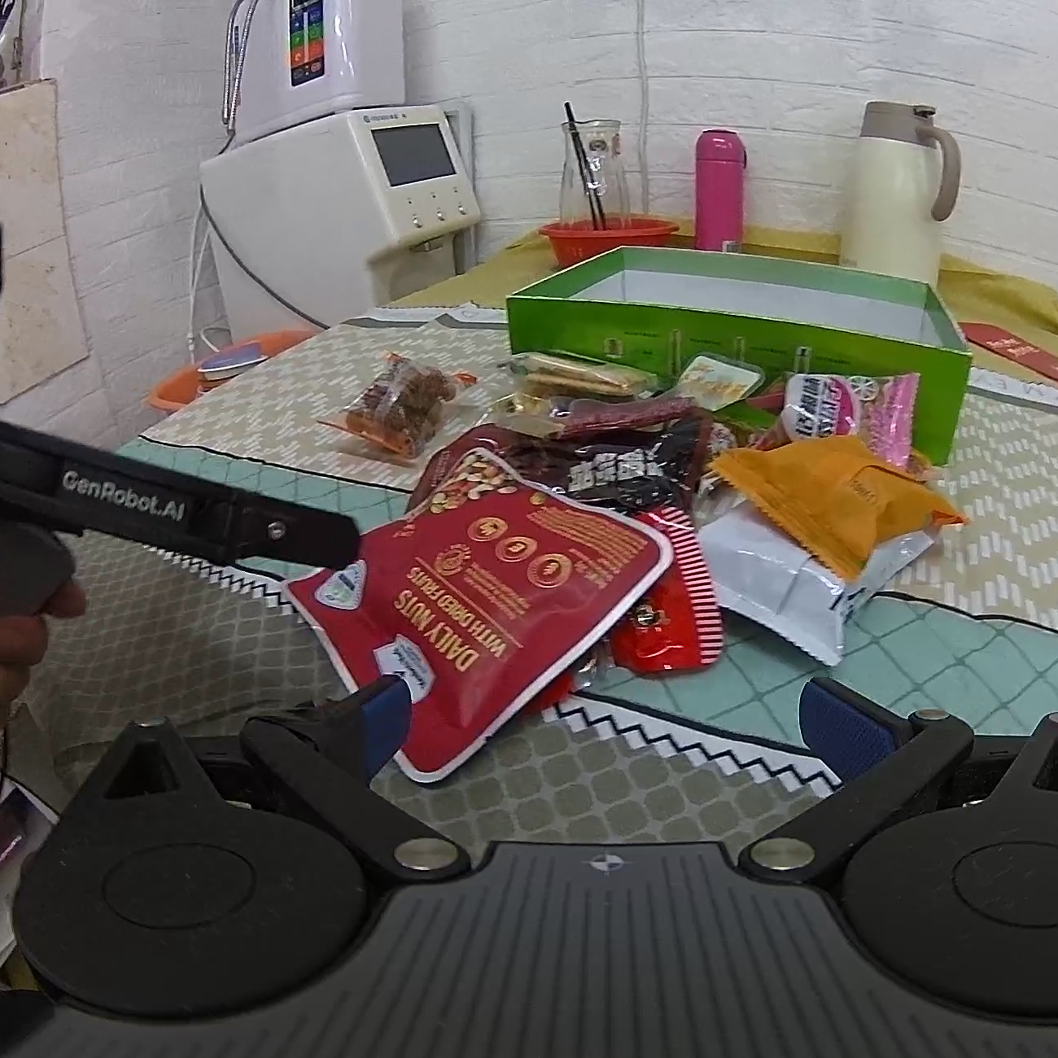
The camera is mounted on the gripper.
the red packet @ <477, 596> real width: 11.1 centimeters.
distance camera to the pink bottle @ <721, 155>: 65.6 centimeters.
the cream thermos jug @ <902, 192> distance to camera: 57.0 centimeters.
